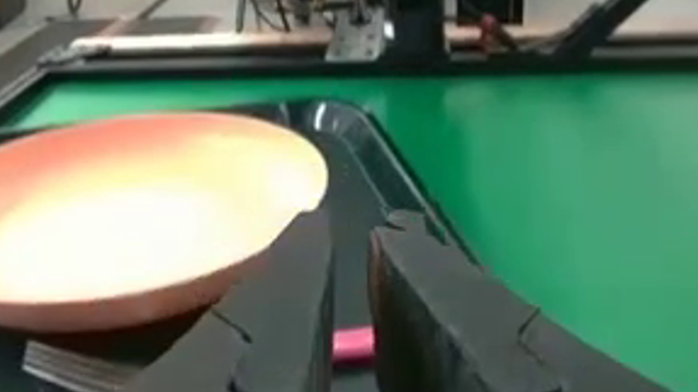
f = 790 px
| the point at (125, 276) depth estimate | 42 cm. |
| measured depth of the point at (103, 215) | 49 cm. |
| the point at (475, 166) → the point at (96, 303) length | 29 cm. |
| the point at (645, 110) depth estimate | 63 cm. |
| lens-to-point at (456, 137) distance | 60 cm. |
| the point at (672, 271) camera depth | 43 cm. |
